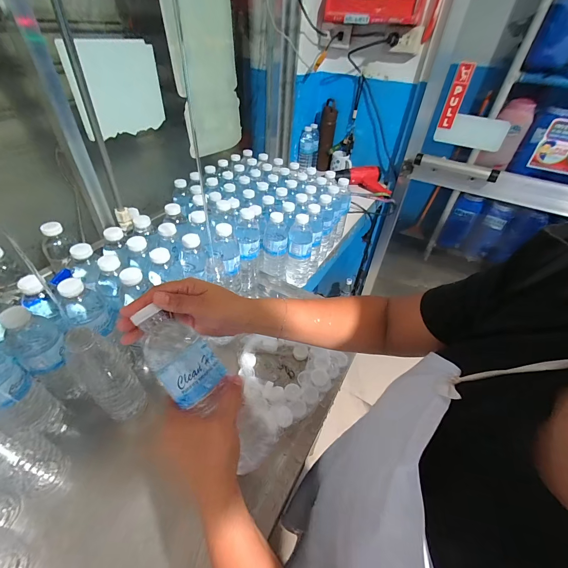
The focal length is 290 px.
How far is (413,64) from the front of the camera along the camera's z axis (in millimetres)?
1061

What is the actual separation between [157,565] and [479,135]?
1.422m

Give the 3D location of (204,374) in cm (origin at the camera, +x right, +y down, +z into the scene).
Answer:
(-8.4, 9.5, 30.2)

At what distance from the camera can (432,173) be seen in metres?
1.175

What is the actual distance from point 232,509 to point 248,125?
1544 millimetres

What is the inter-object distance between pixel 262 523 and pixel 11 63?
1.027m

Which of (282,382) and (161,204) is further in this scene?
(161,204)

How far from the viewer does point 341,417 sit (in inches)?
56.96

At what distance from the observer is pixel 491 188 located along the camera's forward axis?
1.069 m

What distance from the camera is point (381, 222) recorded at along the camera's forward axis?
139.2 centimetres

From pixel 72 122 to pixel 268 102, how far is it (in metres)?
0.929

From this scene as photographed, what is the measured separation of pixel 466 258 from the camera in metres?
2.174

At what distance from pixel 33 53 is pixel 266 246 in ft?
1.731

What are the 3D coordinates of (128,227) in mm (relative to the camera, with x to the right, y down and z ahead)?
(-330, -119, 607)

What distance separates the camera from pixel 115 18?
0.731 meters

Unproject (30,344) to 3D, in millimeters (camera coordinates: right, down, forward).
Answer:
(-357, 86, 405)

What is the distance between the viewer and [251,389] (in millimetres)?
512

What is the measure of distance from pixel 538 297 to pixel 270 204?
1.998ft

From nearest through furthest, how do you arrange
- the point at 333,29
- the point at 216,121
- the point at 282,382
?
the point at 282,382, the point at 216,121, the point at 333,29

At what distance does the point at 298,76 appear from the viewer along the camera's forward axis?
107.8 centimetres

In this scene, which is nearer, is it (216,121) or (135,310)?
(135,310)

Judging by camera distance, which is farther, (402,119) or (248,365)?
(402,119)

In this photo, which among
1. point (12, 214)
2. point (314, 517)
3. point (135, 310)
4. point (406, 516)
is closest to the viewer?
point (406, 516)
